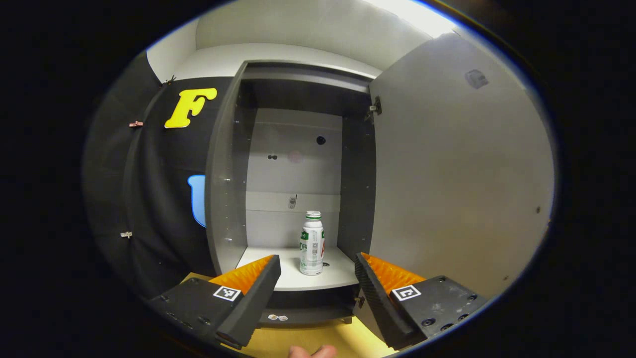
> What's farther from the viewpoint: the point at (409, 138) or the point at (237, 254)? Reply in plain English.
In terms of distance to the camera, between the point at (409, 138) and the point at (237, 254) the larger belongs to the point at (237, 254).
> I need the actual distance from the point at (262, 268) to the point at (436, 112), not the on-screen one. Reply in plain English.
The estimated distance from the point at (436, 112) to the point at (262, 268) is 329 mm.
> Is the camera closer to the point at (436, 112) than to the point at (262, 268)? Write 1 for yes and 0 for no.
0
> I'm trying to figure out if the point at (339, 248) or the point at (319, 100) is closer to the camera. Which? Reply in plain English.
Of the point at (339, 248) and the point at (319, 100), the one in front from the camera's view is the point at (319, 100).
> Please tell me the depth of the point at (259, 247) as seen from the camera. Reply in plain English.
The distance from the camera to the point at (259, 247) is 538 mm.
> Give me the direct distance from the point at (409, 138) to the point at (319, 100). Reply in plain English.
The point at (409, 138) and the point at (319, 100) are 358 mm apart.
